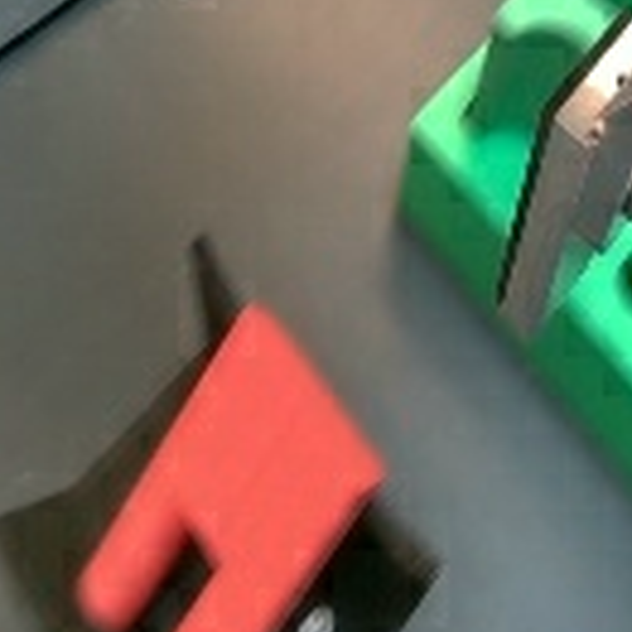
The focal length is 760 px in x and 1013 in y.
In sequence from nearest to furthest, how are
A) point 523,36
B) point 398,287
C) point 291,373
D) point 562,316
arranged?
1. point 291,373
2. point 523,36
3. point 562,316
4. point 398,287

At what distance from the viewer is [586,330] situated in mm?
298

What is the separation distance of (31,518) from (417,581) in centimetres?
14.5

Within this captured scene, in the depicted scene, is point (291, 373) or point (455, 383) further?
point (455, 383)

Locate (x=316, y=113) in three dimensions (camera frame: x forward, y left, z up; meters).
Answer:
(0.383, 0.000, 0.078)

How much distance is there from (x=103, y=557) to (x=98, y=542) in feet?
0.089

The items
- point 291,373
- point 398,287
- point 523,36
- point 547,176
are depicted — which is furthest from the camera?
point 398,287

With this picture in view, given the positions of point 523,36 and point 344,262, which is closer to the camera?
point 523,36

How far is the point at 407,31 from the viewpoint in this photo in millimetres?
403

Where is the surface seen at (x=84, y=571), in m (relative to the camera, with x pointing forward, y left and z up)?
(0.289, 0.087, -0.072)

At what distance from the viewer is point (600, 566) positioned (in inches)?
12.40

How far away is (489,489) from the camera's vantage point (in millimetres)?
324

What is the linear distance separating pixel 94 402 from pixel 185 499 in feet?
0.292

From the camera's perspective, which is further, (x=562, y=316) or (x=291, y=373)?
(x=562, y=316)

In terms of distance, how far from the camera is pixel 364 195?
1.209 feet

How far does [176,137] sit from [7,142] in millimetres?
83

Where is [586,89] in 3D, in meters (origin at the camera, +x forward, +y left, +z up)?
(0.108, -0.040, 0.025)

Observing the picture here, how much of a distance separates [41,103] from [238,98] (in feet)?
0.330

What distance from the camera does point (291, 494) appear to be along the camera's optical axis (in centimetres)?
24.2

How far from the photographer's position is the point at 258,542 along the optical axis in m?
0.247

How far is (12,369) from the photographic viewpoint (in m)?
0.332

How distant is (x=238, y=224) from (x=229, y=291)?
8.8 cm

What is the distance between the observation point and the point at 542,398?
1.107ft
